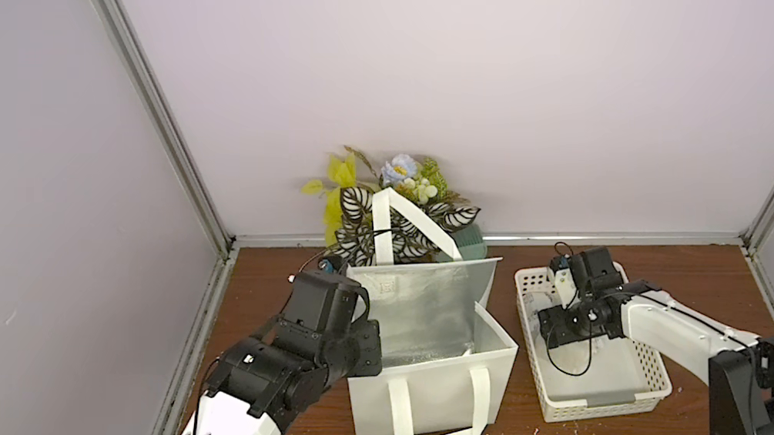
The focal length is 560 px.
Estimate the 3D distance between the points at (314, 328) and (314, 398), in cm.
6.7
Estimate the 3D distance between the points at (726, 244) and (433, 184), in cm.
71.0
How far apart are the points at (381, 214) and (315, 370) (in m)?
0.334
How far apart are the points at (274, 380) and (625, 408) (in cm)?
64.4
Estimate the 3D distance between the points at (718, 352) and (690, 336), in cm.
4.6
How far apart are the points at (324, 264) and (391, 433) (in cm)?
24.4
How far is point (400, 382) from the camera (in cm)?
75.1
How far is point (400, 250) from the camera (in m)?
0.913
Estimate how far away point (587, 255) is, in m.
0.811
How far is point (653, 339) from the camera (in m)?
0.683
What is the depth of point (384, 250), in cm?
81.2
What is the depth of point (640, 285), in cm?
76.2
